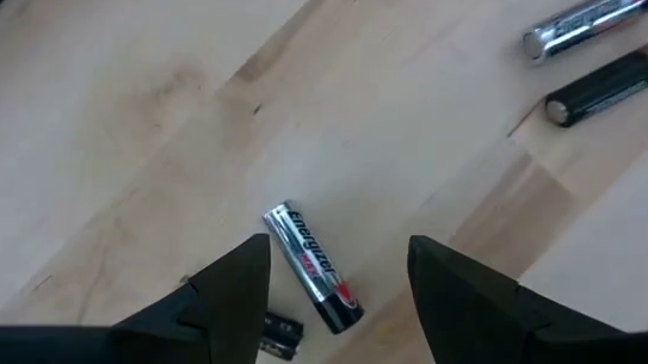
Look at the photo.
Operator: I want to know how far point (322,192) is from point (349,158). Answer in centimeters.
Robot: 1.7 cm
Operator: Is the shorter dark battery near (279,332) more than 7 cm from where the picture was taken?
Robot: Yes
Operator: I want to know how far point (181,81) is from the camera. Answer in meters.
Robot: 0.154 m
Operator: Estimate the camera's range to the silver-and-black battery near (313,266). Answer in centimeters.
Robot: 13.6 cm
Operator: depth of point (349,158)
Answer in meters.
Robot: 0.149 m
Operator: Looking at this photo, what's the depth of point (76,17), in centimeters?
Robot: 15.8 cm
